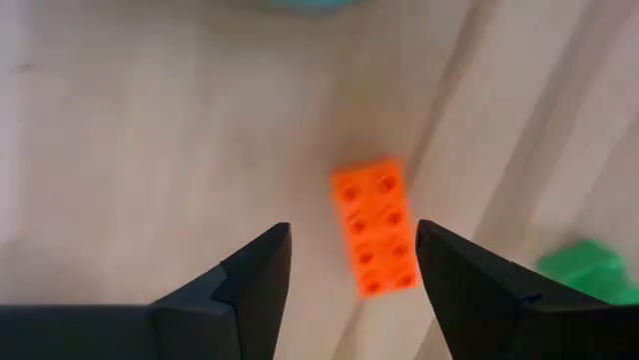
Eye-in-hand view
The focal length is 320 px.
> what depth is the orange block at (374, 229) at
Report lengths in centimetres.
approximately 14.1 centimetres
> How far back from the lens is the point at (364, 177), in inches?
approximately 5.4 inches
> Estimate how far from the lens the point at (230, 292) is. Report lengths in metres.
approximately 0.062 metres
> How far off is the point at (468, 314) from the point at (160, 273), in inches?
approximately 6.3 inches
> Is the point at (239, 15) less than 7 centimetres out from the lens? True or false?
false
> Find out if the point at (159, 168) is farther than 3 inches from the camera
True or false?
true
